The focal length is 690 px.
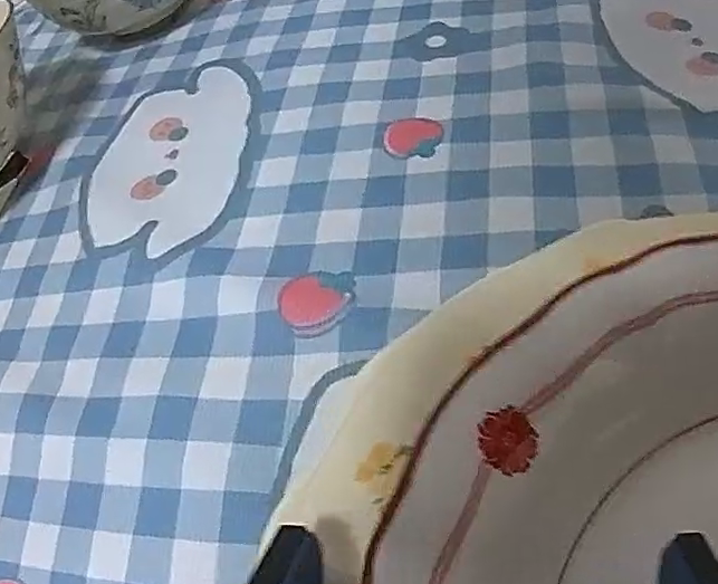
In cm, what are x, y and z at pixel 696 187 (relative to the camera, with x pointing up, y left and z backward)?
(3.7, -11.0, -20.7)

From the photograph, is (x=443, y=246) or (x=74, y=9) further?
(x=74, y=9)

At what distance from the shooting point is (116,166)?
0.282 meters

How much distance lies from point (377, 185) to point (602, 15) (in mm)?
135

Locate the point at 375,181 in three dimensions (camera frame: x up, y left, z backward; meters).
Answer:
(0.039, -0.005, -0.240)

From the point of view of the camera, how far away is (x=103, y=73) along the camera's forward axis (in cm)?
33.8

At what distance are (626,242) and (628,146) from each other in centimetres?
8.8

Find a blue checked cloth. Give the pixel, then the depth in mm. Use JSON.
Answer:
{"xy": [479, 120], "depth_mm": 247}

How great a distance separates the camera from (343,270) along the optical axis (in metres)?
0.220

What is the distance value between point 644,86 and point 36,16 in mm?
401

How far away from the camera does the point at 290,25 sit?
317mm

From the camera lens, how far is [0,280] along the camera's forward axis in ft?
0.864

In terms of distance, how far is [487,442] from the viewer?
0.412ft

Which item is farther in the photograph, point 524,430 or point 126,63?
point 126,63

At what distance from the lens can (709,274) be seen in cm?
13.3

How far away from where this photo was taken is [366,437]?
0.140m

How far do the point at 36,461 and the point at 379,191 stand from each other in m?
0.148

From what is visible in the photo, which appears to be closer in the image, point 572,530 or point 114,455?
point 572,530

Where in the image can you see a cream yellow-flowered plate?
(334,530)
